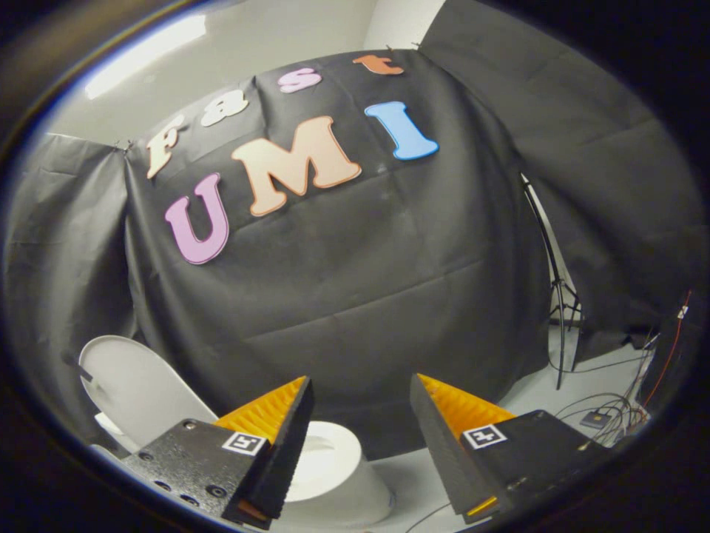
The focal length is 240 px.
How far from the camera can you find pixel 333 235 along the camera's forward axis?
2.038ft

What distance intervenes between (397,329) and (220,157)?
2.831ft

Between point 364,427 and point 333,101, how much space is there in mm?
1267

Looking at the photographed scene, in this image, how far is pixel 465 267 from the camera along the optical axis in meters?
0.604

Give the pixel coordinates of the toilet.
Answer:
[336, 474]

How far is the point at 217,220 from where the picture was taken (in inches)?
25.18

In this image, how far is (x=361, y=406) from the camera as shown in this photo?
0.597 m

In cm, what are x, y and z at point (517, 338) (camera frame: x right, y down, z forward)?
(55.8, 28.4, 64.5)

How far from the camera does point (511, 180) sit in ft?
2.050

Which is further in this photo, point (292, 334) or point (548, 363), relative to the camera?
point (548, 363)

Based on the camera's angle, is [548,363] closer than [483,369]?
No

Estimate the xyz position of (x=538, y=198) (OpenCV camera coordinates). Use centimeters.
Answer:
(64.6, -28.4, 62.6)

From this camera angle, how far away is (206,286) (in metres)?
0.633

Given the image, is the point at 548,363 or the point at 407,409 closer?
the point at 407,409

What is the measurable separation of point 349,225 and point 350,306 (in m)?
0.244

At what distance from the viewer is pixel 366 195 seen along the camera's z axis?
62.2cm

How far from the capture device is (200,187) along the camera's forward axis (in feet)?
2.125

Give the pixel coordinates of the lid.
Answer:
(132, 385)

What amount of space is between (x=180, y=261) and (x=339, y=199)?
0.578 m
